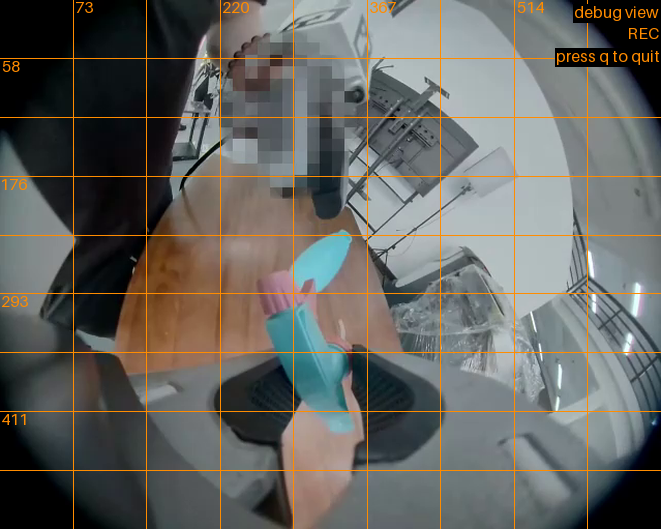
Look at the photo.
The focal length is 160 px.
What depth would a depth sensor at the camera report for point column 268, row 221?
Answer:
Approximately 371 millimeters
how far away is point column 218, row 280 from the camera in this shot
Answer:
Approximately 232 millimeters
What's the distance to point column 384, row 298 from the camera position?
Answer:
Approximately 457 millimeters
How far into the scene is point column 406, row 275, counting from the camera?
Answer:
Approximately 1541 millimeters
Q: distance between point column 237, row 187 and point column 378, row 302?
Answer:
Approximately 513 millimeters
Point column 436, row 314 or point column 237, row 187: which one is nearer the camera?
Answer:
Point column 237, row 187
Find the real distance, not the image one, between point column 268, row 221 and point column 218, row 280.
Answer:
Approximately 197 millimeters
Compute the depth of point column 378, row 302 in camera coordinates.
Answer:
Approximately 430 millimeters
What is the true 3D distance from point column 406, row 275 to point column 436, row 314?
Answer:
Approximately 1149 millimeters
